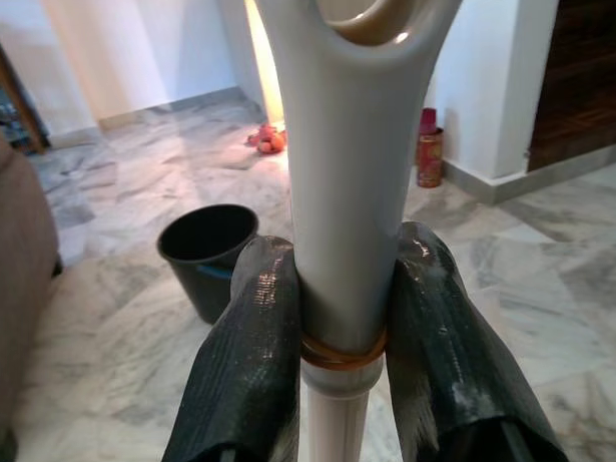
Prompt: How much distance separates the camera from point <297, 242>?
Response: Roughly 77 mm

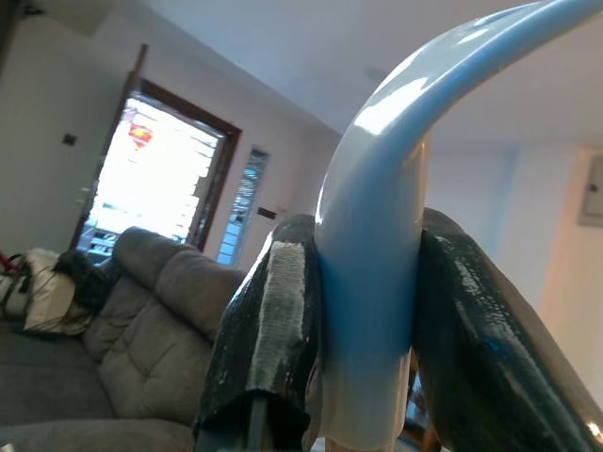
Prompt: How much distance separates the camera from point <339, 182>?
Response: Roughly 71 mm

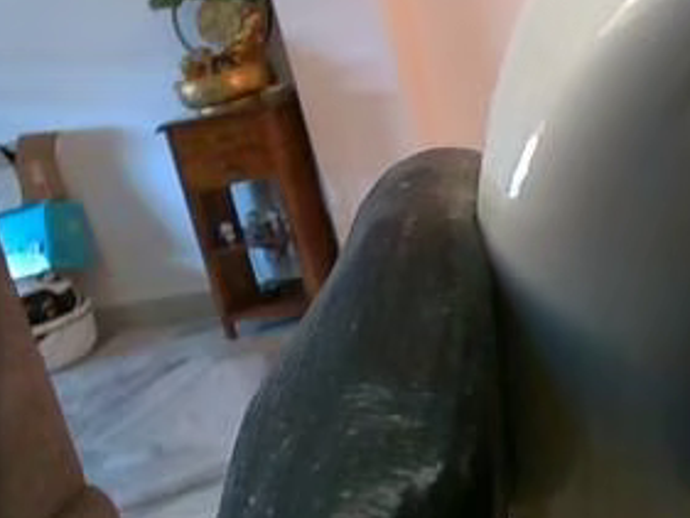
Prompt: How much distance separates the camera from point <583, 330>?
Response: Roughly 71 mm

